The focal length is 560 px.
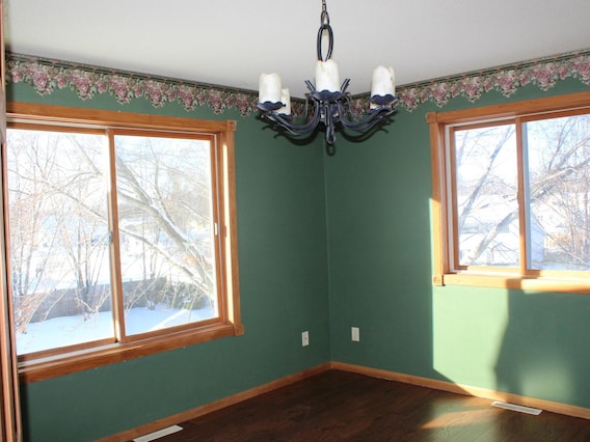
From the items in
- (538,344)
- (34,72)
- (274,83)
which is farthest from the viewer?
(538,344)

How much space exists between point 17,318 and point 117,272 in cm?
65

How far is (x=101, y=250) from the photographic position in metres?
3.59

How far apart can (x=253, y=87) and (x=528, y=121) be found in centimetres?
195

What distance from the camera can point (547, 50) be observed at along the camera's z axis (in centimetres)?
340

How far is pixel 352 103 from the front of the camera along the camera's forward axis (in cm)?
466

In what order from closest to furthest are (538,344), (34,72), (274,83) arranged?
(274,83)
(34,72)
(538,344)

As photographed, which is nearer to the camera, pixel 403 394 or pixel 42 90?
pixel 42 90

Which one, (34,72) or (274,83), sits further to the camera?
(34,72)

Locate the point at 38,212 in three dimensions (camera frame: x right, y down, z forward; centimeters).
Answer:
(-151, -5, 333)

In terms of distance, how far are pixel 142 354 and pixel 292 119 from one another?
219cm

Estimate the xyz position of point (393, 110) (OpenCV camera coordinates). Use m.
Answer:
(0.42, -0.47, 2.38)

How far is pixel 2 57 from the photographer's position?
141cm

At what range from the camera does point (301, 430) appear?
3597 millimetres

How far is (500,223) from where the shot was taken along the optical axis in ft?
13.3

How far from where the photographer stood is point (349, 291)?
4810 mm

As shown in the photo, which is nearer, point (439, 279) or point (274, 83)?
point (274, 83)

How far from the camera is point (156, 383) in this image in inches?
147

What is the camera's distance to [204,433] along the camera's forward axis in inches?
142

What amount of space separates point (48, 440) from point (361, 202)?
111 inches

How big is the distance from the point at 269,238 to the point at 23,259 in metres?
1.81

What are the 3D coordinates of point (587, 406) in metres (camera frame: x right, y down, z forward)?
(1.87, 1.19, 3.59)

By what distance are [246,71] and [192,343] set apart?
189 centimetres
